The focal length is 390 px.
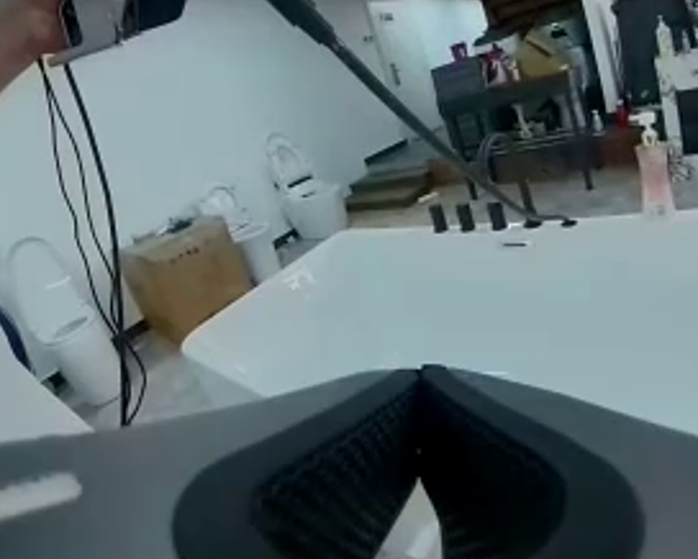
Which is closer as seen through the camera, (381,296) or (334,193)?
(381,296)

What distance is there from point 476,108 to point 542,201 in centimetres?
84.4

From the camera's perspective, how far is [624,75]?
224.6cm

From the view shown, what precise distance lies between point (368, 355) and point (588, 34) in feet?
11.51

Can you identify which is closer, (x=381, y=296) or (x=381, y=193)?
(x=381, y=296)

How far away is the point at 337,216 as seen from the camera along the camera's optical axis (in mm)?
3463

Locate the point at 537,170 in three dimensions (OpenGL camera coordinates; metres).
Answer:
(1.526, 0.848, -2.819)

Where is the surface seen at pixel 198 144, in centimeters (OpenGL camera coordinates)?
(-126.1, 104.3, -303.8)

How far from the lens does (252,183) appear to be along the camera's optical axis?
3.42 meters

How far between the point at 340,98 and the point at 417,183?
145.3cm

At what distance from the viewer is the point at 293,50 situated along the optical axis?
353.9 centimetres

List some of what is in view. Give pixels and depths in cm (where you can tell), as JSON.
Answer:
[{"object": "white bathtub", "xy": [632, 311], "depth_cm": 82.3}, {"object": "hose", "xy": [378, 88]}]

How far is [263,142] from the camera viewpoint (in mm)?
3446

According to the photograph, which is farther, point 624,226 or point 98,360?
point 98,360

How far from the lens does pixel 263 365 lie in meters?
1.22

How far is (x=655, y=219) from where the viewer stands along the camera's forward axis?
2.343ft

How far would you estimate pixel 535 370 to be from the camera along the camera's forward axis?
107.2 cm

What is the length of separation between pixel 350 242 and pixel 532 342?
72.3 cm
